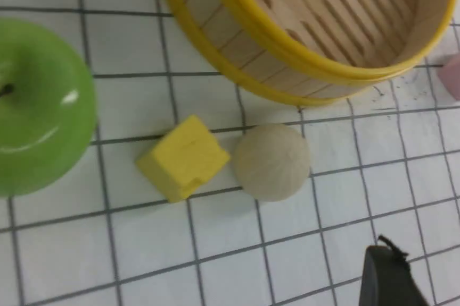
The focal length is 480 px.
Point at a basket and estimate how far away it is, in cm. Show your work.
Location: (308, 30)
Endpoints: (187, 35), (442, 35)
Size in pixels = 442 - 187 = 255 px
True size: about 18.1 cm
Distance from the camera = focal length * true size / size in pixels = 480 * 18.1 / 255 = 34.1 cm
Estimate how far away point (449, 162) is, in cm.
42.0
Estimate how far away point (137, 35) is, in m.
0.302
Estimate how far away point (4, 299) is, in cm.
24.3
